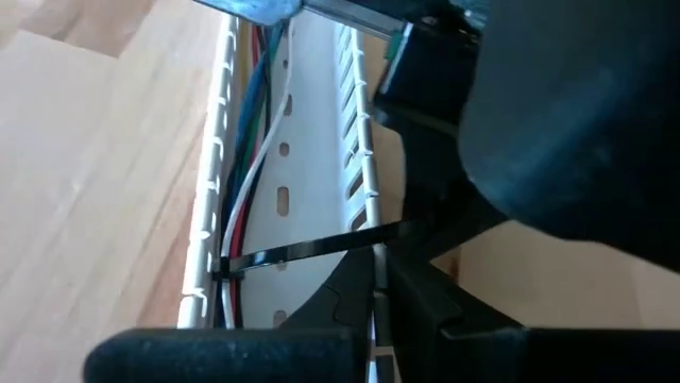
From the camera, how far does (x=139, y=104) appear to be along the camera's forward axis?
15.2cm

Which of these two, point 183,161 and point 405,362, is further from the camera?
point 183,161

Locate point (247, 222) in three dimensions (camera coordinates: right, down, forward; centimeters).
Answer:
(-3.7, 1.1, 13.5)

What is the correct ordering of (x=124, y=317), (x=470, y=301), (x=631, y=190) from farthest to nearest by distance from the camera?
(x=124, y=317) > (x=470, y=301) > (x=631, y=190)

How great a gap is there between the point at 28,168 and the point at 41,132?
0.017 m

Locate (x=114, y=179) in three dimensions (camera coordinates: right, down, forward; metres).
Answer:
(-0.092, -0.006, 0.137)

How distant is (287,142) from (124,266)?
0.260 feet

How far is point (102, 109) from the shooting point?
0.148 meters

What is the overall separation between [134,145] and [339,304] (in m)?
0.126

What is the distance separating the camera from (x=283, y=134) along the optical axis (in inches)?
6.00

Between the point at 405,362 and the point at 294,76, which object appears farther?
the point at 294,76

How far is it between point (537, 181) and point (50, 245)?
0.155 meters

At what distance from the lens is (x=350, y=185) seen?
13.9 centimetres

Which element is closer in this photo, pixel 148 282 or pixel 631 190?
pixel 631 190

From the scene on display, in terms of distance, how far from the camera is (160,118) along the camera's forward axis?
15.2 cm

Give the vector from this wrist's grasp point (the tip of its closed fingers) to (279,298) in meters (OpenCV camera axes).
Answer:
(-0.033, 0.019, 0.016)

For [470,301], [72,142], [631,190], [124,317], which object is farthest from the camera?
[72,142]

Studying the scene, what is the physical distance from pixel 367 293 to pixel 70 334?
0.110 metres

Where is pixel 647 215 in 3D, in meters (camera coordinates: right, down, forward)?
(0.035, 0.002, 0.039)

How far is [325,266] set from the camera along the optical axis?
0.134 m

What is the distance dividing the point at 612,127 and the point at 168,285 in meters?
0.136

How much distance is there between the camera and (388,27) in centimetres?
10.2

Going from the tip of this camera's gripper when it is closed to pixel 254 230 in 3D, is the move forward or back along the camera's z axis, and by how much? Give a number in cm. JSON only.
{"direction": "forward", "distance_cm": 2.5}

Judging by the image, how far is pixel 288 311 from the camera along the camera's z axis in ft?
0.410

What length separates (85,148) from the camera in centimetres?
14.0

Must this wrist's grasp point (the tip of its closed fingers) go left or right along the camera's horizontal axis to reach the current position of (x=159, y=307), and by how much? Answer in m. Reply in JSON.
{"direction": "left", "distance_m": 0.076}

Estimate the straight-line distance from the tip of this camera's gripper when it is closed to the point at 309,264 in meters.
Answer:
0.033
